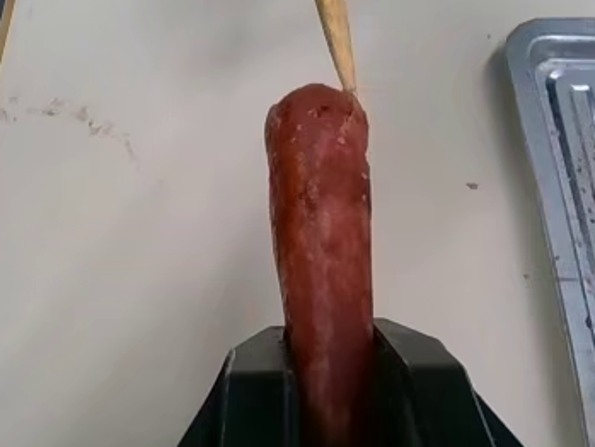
Input: Along the viewing direction, how far away is the surface at (587, 243)? Use centimetres.
Output: 19.6
Input: the depth at the surface at (568, 258)? Use centimetres.
Output: 19.2
Input: What's the depth to the surface at (108, 120)? Use centimetres.
Output: 22.2
Input: For this image, determine the depth of the surface at (473, 255). Use centimetres.
Output: 19.8
Input: the depth at the surface at (592, 137)? Use centimetres.
Output: 21.5
Input: What is the distance between the camera and the surface at (140, 273)? Use centimetres.
Output: 19.5
Input: camera to the surface at (554, 188) distance pls
Use centimetres.
Output: 20.3
